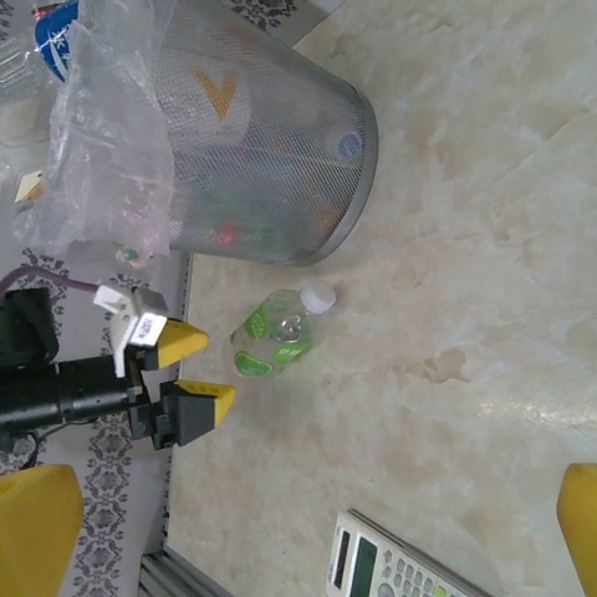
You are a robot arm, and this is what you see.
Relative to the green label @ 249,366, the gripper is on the right.
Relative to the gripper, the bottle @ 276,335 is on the left.
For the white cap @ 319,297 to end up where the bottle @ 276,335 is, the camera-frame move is 43 mm left, 38 mm down and 31 mm forward.
